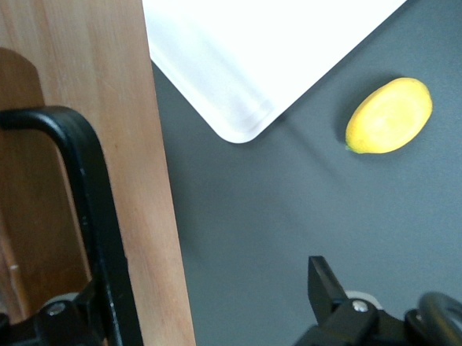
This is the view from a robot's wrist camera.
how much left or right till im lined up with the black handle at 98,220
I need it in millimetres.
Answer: Measured left/right from the fingertips, the black handle at 98,220 sits 40 millimetres to the left.
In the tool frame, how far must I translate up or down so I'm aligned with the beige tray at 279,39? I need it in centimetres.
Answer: The up/down move of the end effector in its own frame that lines it up with the beige tray at 279,39 is 16 centimetres up.
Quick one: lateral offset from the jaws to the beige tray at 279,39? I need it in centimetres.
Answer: The sideways correction needed to align the end effector with the beige tray at 279,39 is 6 centimetres to the right.
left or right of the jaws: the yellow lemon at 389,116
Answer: Measured against the claw, the yellow lemon at 389,116 lies right.
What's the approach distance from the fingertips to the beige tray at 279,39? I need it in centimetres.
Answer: The forward distance from the fingertips along the gripper's axis to the beige tray at 279,39 is 19 centimetres.
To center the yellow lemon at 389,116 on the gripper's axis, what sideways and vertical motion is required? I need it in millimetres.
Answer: In the gripper's own frame, pointing the fingers straight at the yellow lemon at 389,116 calls for a shift of 150 millimetres to the right and 74 millimetres up.
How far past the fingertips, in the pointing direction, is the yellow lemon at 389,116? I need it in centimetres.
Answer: The remaining forward travel before the fingers are even with the yellow lemon at 389,116 is 13 centimetres.
